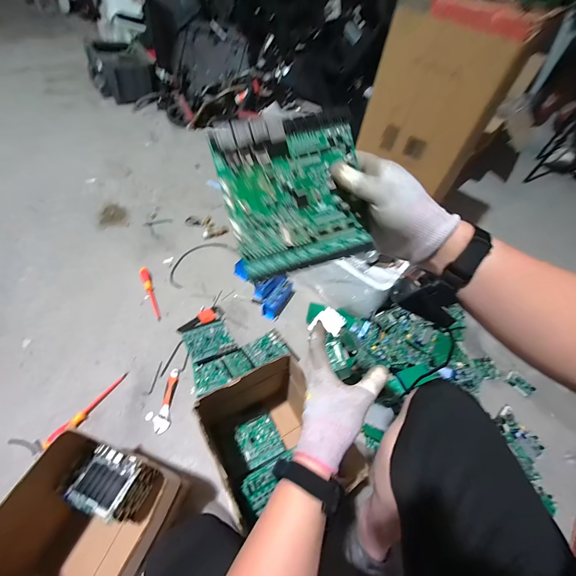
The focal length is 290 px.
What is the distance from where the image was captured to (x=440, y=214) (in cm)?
29.2

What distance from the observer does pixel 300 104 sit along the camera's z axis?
168.1cm

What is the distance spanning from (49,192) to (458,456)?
1903 millimetres

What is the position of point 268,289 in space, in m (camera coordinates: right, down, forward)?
(-0.078, 0.005, 1.137)

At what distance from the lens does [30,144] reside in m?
1.637

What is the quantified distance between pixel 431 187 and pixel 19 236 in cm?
175.7

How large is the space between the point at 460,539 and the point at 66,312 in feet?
4.313

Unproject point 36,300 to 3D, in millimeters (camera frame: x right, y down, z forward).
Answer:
(-966, 49, 1109)

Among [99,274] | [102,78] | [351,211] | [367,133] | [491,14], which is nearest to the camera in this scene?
[351,211]

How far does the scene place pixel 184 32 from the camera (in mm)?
1832

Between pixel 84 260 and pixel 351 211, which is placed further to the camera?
pixel 84 260

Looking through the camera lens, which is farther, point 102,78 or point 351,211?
point 102,78

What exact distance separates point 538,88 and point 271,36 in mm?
1717

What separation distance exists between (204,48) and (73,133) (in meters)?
0.973

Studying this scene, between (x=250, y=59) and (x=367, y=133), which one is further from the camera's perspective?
(x=250, y=59)

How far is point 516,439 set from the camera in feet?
2.972

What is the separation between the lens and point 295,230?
12.69 inches

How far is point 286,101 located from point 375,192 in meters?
1.746

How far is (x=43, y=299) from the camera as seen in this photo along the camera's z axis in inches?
44.11

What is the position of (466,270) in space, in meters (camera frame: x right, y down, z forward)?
(0.184, -0.018, 0.299)

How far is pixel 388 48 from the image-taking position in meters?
0.881

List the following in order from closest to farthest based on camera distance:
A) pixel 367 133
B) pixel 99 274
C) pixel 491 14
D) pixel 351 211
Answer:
pixel 351 211, pixel 491 14, pixel 367 133, pixel 99 274

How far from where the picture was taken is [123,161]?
166.4cm
